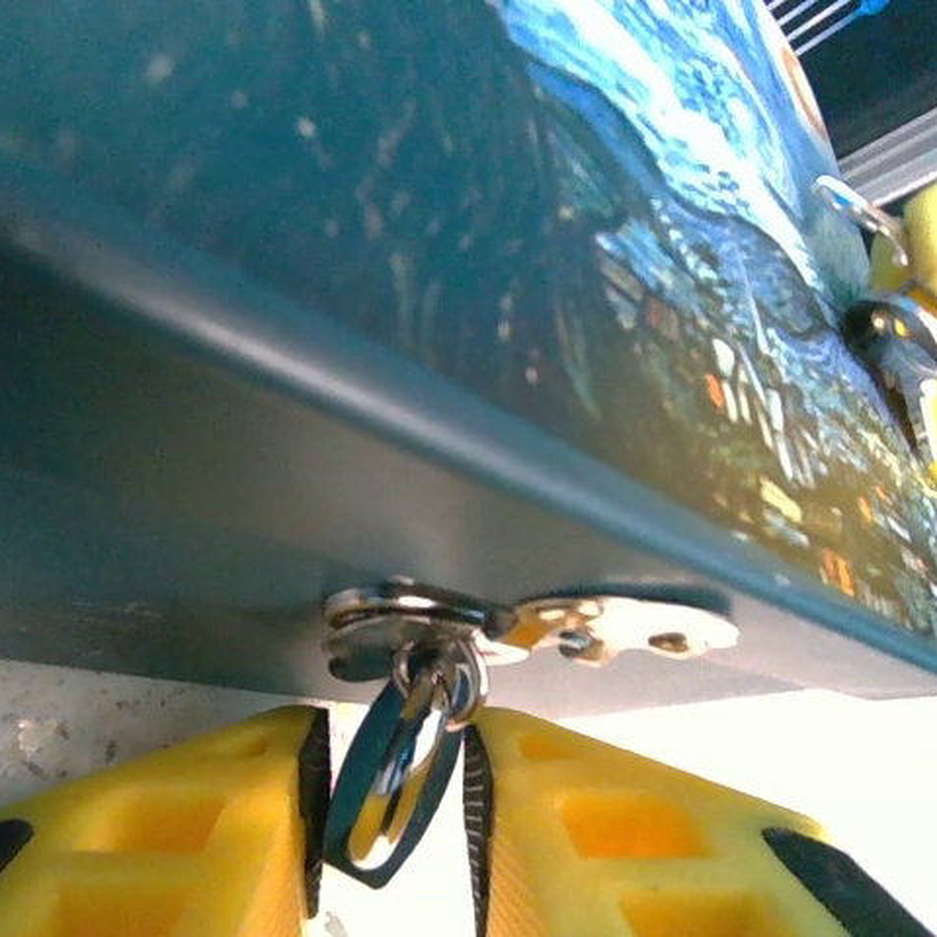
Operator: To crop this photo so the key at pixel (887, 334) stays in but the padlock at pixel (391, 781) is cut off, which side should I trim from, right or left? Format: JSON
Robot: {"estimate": "left"}
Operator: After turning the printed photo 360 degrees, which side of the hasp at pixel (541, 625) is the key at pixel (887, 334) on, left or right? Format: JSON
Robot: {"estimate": "right"}
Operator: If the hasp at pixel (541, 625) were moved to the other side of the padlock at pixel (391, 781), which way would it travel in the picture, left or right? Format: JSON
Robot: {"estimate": "left"}
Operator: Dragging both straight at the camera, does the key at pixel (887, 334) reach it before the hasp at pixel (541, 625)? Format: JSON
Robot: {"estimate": "no"}
